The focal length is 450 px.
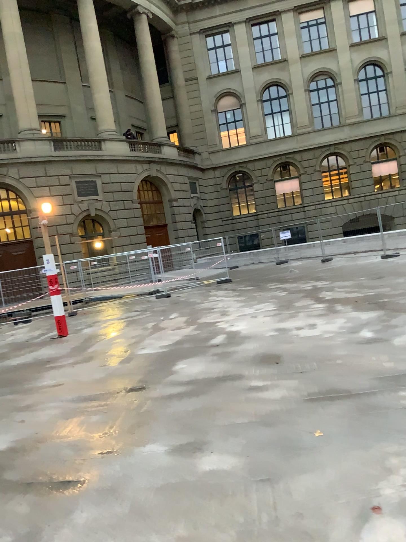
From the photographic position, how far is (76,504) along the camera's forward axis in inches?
109

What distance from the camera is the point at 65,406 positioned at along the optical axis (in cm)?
478

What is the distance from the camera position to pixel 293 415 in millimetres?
3605

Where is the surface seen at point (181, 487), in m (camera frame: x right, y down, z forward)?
(-0.12, 1.36, 2.76)

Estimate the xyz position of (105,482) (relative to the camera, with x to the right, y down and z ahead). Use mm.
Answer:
(-639, 1443, 2977)

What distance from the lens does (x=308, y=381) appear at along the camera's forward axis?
14.5ft

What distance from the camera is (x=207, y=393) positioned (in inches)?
177

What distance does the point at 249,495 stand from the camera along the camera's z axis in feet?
8.36

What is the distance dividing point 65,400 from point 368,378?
321 cm

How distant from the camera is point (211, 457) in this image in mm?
3078

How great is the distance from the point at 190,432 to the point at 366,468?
1.42 metres

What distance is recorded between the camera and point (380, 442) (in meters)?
2.94

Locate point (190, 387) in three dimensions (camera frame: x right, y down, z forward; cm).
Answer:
(-13, 131, 480)

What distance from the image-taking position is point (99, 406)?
15.2 ft
